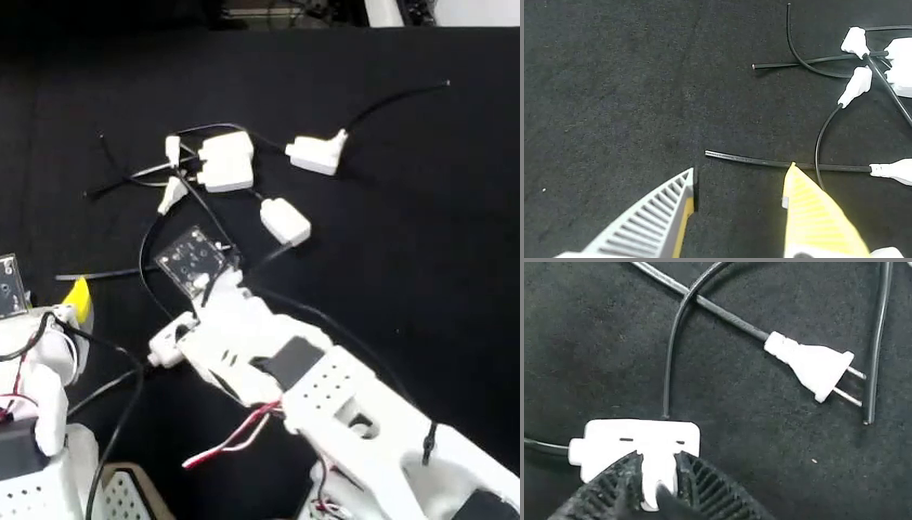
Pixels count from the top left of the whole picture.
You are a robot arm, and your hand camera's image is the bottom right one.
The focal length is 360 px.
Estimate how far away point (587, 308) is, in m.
0.19
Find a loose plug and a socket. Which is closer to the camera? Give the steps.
Loose plug: pixel (809, 367), depth ≈ 16.9 cm
Socket: pixel (635, 439), depth ≈ 14.9 cm
Depths: 14.9 < 16.9
Closer: socket
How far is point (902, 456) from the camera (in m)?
0.17
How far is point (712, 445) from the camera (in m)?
0.17
